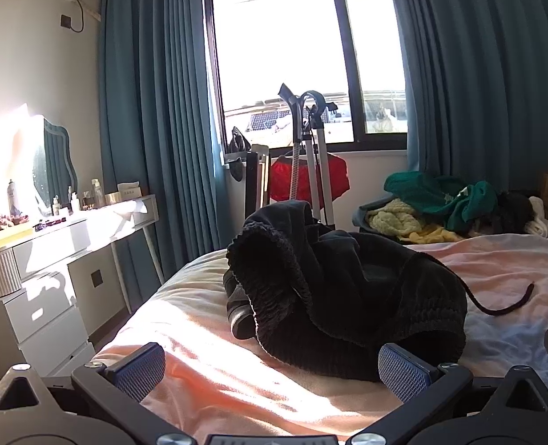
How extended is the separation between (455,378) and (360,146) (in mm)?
1943

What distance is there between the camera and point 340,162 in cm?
151.6

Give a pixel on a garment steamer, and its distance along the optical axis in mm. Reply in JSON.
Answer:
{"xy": [308, 147], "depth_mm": 1349}

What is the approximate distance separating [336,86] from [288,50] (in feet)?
1.287

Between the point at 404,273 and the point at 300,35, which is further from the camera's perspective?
the point at 300,35

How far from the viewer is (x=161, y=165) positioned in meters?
1.941

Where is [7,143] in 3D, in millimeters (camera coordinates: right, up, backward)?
(-1262, 433, -1181)

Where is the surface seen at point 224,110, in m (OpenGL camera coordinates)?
(-0.322, 0.755, -2.114)

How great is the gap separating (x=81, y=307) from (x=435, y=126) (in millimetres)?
2239

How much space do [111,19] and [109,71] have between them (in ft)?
1.363

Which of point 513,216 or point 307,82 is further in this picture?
point 307,82

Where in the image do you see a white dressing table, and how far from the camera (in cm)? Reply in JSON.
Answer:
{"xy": [38, 249], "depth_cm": 99.9}

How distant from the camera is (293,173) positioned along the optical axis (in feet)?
4.311

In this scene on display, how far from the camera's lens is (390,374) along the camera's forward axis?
117 mm

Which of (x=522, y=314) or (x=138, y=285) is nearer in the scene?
(x=522, y=314)

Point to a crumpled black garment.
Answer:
(340, 294)

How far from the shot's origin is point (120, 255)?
2.009m

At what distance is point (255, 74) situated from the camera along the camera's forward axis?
202.3 cm

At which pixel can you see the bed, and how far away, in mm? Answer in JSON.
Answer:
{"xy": [536, 267], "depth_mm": 543}

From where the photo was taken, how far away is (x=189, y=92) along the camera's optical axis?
182.4 centimetres

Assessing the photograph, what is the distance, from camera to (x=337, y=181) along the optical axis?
1.514 metres
